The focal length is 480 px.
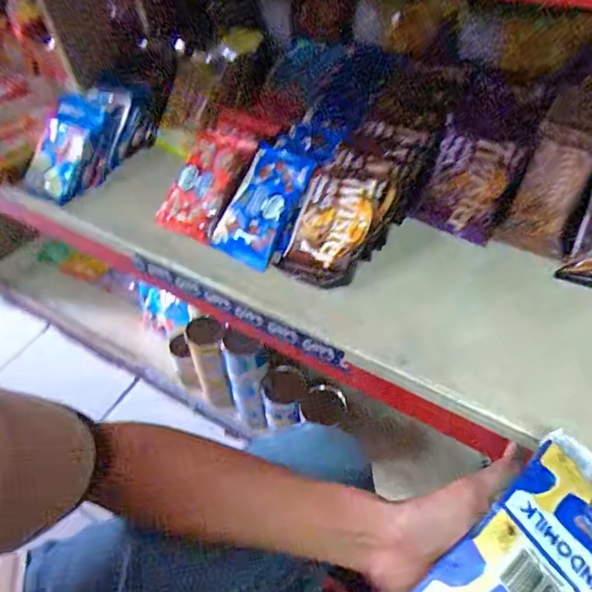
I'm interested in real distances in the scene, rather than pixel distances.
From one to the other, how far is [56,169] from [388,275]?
50.3 centimetres

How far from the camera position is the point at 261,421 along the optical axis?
83.0cm

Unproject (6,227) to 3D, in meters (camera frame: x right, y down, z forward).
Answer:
(-0.682, -0.162, 1.122)

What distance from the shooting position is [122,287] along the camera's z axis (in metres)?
1.075

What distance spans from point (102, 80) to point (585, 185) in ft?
2.690

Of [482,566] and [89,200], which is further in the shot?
[89,200]

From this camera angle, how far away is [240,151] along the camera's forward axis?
0.636 m

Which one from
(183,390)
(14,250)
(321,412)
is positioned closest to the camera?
(321,412)

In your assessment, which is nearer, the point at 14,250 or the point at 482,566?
the point at 482,566

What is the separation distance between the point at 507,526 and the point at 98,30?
0.860m

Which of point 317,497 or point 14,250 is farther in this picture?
point 14,250

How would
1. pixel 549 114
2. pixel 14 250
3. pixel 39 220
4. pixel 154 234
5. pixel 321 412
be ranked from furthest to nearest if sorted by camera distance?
1. pixel 14 250
2. pixel 321 412
3. pixel 39 220
4. pixel 154 234
5. pixel 549 114

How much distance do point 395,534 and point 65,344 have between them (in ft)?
3.453

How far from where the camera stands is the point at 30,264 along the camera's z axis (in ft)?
3.796

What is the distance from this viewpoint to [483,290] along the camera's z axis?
552mm

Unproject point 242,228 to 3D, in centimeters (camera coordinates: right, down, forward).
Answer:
(-6.8, -8.4, 59.9)

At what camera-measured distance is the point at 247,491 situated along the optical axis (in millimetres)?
379

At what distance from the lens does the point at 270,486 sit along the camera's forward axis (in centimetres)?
37.6

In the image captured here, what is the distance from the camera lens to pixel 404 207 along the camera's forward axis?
0.594 meters

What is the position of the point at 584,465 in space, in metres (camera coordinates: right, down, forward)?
(0.223, 0.131, 0.368)

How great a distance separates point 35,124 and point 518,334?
0.816 metres

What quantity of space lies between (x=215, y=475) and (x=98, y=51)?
30.18 inches

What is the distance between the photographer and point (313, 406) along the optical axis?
79.3 cm
